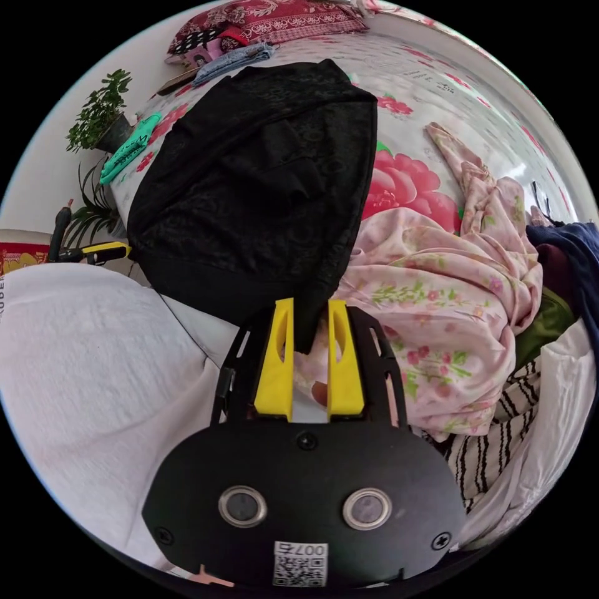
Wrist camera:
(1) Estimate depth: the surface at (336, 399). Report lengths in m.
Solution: That's 0.06 metres.
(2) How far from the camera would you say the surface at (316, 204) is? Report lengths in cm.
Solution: 23 centimetres.
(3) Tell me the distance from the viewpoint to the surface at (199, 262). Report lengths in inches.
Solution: 11 inches or so.
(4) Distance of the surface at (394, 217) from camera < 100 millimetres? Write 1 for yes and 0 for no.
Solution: 0
